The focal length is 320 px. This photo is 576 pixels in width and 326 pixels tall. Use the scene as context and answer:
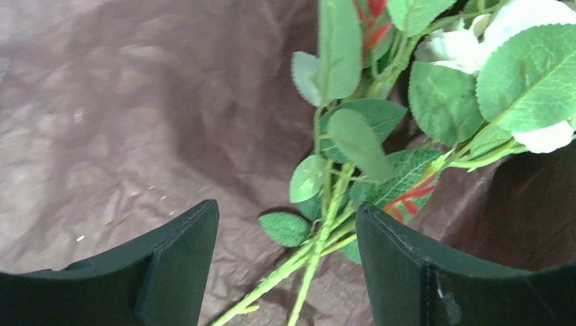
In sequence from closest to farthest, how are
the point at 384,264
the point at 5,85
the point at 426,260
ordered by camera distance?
the point at 426,260 → the point at 384,264 → the point at 5,85

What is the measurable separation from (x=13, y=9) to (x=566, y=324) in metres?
0.216

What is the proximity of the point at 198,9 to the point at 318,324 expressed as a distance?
0.208 m

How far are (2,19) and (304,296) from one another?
0.698 feet

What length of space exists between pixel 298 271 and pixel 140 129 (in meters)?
0.126

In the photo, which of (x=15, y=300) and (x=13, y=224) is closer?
(x=15, y=300)

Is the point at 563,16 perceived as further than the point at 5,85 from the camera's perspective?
No

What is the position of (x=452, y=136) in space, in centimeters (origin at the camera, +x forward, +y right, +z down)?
(14.2, 7.4, -1.2)

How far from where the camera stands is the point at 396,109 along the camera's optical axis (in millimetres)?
143

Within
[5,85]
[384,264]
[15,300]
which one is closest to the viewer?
[15,300]

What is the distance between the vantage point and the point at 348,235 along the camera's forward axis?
0.180 metres

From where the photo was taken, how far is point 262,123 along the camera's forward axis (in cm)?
17.1

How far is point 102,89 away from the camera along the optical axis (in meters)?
0.162

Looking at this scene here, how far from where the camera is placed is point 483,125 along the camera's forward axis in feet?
0.454

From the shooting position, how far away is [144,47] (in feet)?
0.510

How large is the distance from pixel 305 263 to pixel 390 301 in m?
0.099

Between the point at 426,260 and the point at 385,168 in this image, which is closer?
the point at 426,260

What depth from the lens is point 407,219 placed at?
0.161 metres

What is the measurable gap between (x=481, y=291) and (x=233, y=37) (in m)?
0.144

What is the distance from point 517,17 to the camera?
0.387 ft

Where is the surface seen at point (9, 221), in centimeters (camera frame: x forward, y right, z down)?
(18.3, -16.2, 3.4)

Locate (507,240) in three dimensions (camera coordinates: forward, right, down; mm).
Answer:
(165, 117, 41)

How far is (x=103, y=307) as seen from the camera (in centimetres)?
6.0
